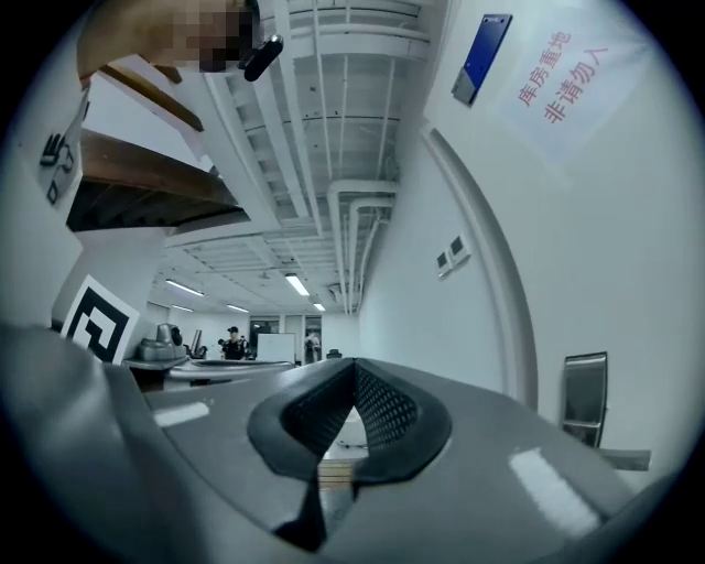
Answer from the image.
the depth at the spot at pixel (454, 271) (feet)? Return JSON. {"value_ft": 1.8}
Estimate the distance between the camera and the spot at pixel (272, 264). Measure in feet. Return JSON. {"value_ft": 7.6}
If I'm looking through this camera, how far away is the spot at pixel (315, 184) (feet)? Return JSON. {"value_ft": 4.5}
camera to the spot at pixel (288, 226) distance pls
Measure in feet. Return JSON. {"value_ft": 5.2}
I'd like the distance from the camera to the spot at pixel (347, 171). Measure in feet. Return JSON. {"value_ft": 4.2}
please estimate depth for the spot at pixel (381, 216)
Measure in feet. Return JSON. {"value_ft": 4.5}
